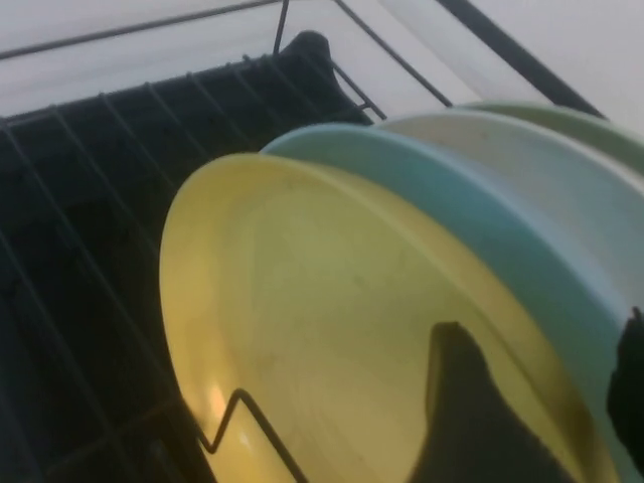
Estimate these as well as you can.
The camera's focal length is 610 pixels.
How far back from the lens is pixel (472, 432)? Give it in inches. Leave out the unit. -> 2.9
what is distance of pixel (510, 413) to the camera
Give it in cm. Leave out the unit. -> 7.8
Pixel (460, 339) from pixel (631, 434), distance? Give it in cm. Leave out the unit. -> 3.8
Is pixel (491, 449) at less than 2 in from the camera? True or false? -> False.
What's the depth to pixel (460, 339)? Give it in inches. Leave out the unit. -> 4.0
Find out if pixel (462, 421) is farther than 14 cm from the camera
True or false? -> False.
